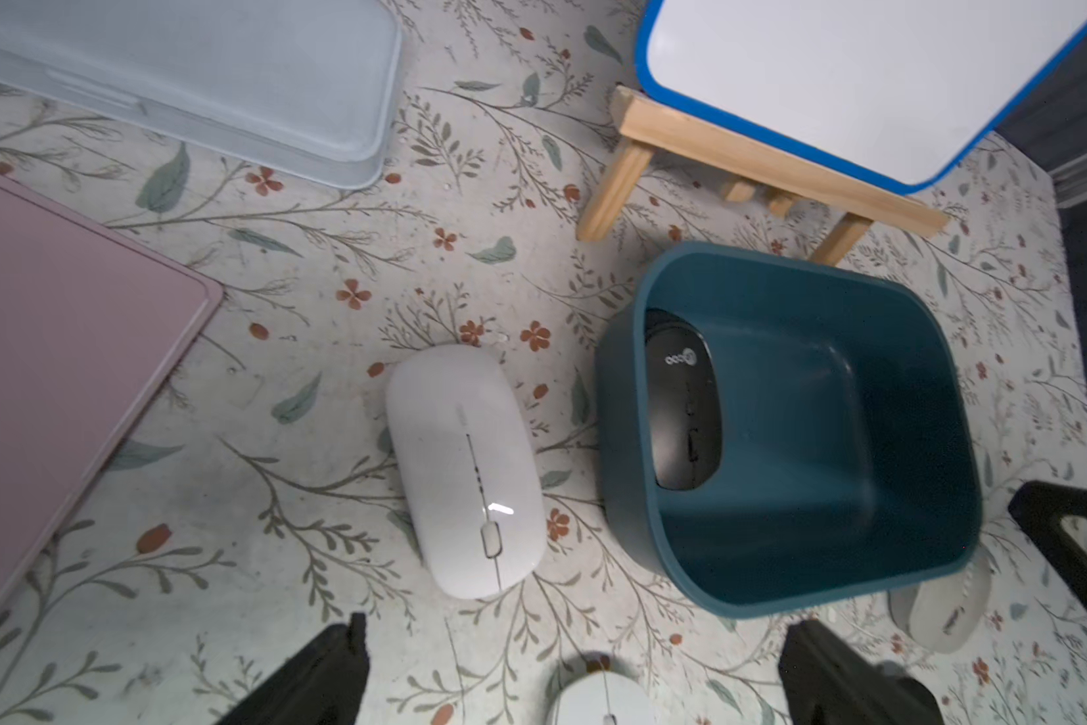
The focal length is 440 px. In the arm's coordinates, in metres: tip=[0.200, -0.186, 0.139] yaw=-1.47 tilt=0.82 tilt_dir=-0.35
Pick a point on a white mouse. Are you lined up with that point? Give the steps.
White mouse: pixel (457, 420)
Where the gripper would land, going straight down: (463, 579)
Gap right in the image ≈ -0.009 m
Gap up in the image ≈ 0.062 m
Image right, in the arm's axes = (cos(yaw), sin(yaw)) = (cos(-1.47), sin(-1.47)) = (0.101, -0.995)
Image up, in the arm's axes = (-sin(yaw), cos(yaw)) = (0.995, 0.101)
Move = gap right · image right + gap up · image up = -0.009 · (0.101, -0.995) + 0.062 · (0.995, 0.101) = (0.061, 0.015) m
Target = tip + move = (0.200, -0.186) + (0.061, 0.015) = (0.261, -0.171) m
Length of the move = √(0.061² + 0.015²) = 0.063 m
Lined up (within 0.02 m)? 0.063 ≥ 0.02, so no
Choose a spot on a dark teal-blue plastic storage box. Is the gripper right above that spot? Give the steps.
Dark teal-blue plastic storage box: pixel (838, 505)
Where the gripper would land, going straight down: (463, 579)
Gap right in the image ≈ 0.260 m
Gap up in the image ≈ 0.029 m
Image right, in the arm's axes = (cos(yaw), sin(yaw)) = (cos(-1.47), sin(-1.47)) = (0.101, -0.995)
Image up, in the arm's axes = (-sin(yaw), cos(yaw)) = (0.995, 0.101)
Move = gap right · image right + gap up · image up = 0.260 · (0.101, -0.995) + 0.029 · (0.995, 0.101) = (0.055, -0.256) m
Target = tip + move = (0.200, -0.186) + (0.055, -0.256) = (0.255, -0.442) m
Length of the move = √(0.055² + (-0.256)²) = 0.262 m
Lined up (within 0.02 m)? 0.262 ≥ 0.02, so no
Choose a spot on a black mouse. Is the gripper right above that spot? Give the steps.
Black mouse: pixel (684, 412)
Where the gripper would land, going straight down: (463, 579)
Gap right in the image ≈ 0.112 m
Gap up in the image ≈ 0.074 m
Image right, in the arm's axes = (cos(yaw), sin(yaw)) = (cos(-1.47), sin(-1.47)) = (0.101, -0.995)
Image up, in the arm's axes = (-sin(yaw), cos(yaw)) = (0.995, 0.101)
Move = gap right · image right + gap up · image up = 0.112 · (0.101, -0.995) + 0.074 · (0.995, 0.101) = (0.085, -0.104) m
Target = tip + move = (0.200, -0.186) + (0.085, -0.104) = (0.285, -0.290) m
Length of the move = √(0.085² + (-0.104)²) = 0.134 m
Lined up (within 0.02 m)? 0.134 ≥ 0.02, so no
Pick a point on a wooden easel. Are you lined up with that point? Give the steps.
Wooden easel: pixel (654, 127)
Where the gripper would land, going straight down: (463, 579)
Gap right in the image ≈ 0.061 m
Gap up in the image ≈ 0.181 m
Image right, in the arm's axes = (cos(yaw), sin(yaw)) = (cos(-1.47), sin(-1.47)) = (0.101, -0.995)
Image up, in the arm's axes = (-sin(yaw), cos(yaw)) = (0.995, 0.101)
Move = gap right · image right + gap up · image up = 0.061 · (0.101, -0.995) + 0.181 · (0.995, 0.101) = (0.186, -0.042) m
Target = tip + move = (0.200, -0.186) + (0.186, -0.042) = (0.386, -0.228) m
Length of the move = √(0.186² + (-0.042)²) = 0.191 m
Lined up (within 0.02 m)? 0.191 ≥ 0.02, so no
